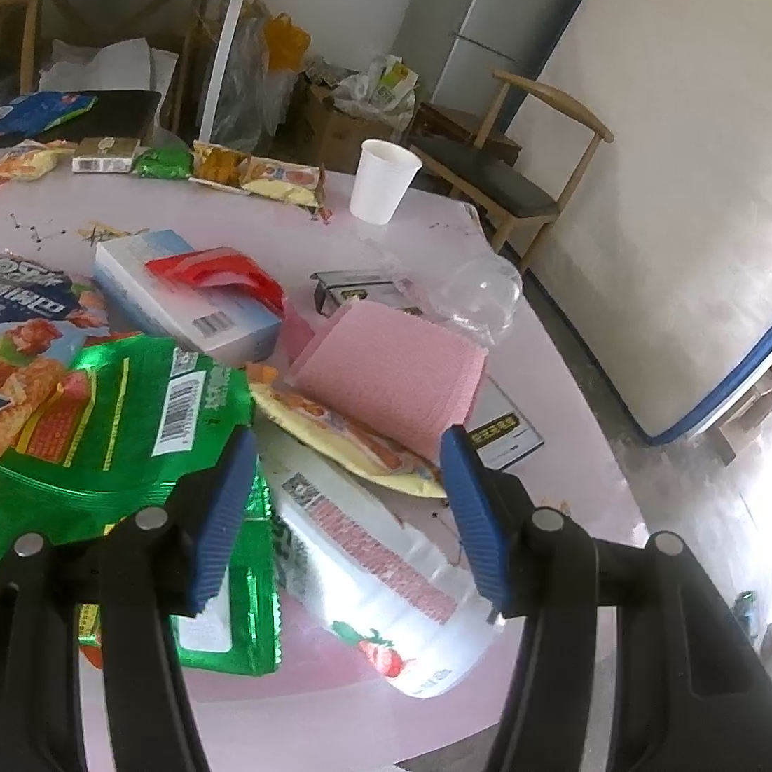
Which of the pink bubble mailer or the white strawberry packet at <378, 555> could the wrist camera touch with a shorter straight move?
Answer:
The white strawberry packet.
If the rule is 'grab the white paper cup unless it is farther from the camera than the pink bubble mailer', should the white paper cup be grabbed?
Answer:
No.
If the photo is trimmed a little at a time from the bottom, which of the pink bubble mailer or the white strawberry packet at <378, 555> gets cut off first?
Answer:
The white strawberry packet.
